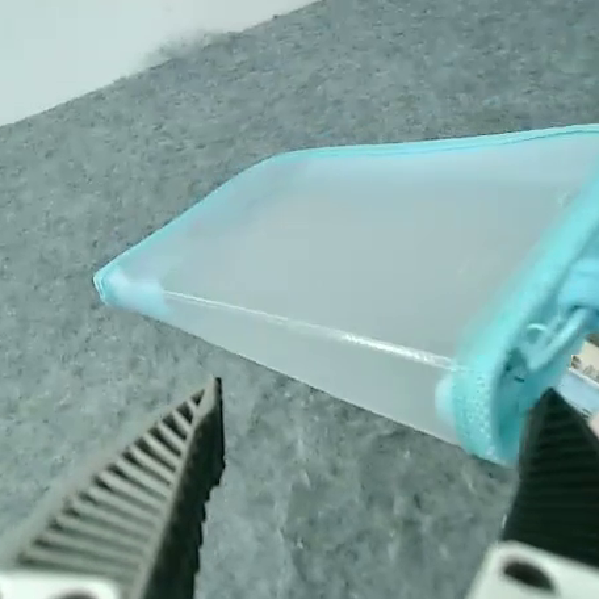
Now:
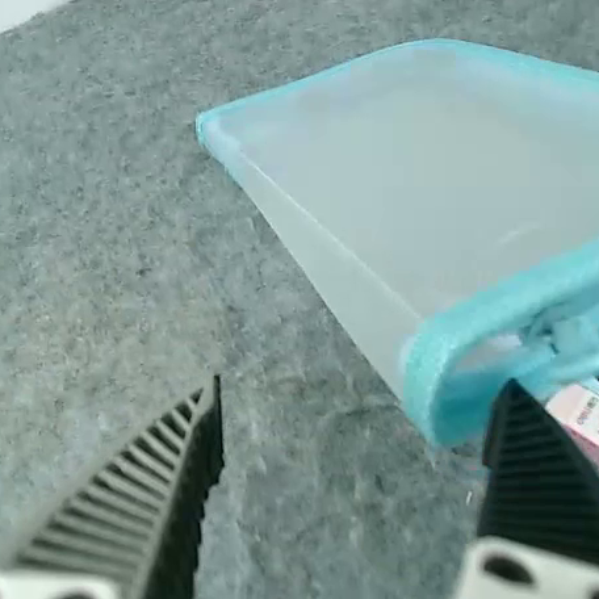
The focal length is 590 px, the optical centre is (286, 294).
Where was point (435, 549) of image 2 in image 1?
[470, 567]
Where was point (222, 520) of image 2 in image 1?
[267, 529]
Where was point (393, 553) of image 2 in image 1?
[429, 568]
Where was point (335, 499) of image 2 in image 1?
[375, 515]
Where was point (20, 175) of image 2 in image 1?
[96, 212]
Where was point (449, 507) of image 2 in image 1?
[484, 528]
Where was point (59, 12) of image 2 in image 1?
[139, 73]
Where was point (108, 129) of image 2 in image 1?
[177, 174]
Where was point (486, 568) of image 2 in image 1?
on the gripper
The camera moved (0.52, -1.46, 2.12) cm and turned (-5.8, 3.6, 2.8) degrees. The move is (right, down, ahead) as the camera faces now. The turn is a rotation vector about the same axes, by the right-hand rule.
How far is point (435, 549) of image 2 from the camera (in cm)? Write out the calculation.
Match in image 1: (470, 567)
Lens distortion: small
Corrected for the turn = (470, 567) rotated by (5.8, -3.6, -2.8) degrees = (435, 486)
Parallax in y = 486 − 549 = -63 px
Pixels from centre = 486 − 294 = 192 px
Depth = (focal length × move down − pixels from centre × move ahead) / parallax = (590 × (-1.46) − 192 × 2.12) / (-63) = (-861.4 − 407.04) / (-63) = -1268.44 / (-63) = 20.1 cm
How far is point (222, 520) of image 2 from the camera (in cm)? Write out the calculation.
Match in image 1: (267, 529)
Lens distortion: small
Corrected for the turn = (267, 529) rotated by (5.8, -3.6, -2.8) degrees = (241, 464)
Parallax in y = 464 − 520 = -56 px
Pixels from centre = 464 − 294 = 170 px
Depth = (focal length × move down − pixels from centre × move ahead) / parallax = (590 × (-1.46) − 170 × 2.12) / (-56) = (-861.4 − 360.4) / (-56) = -1221.8 / (-56) = 21.8 cm
